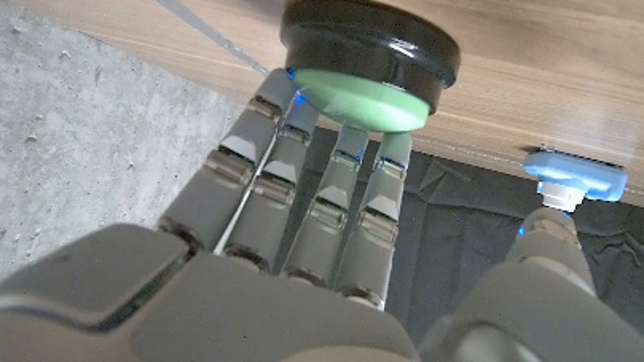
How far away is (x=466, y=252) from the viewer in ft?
2.613

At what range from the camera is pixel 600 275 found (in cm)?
74.1

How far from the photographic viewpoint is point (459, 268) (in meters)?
0.796

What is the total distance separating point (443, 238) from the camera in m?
0.808

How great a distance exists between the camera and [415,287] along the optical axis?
81.3 centimetres
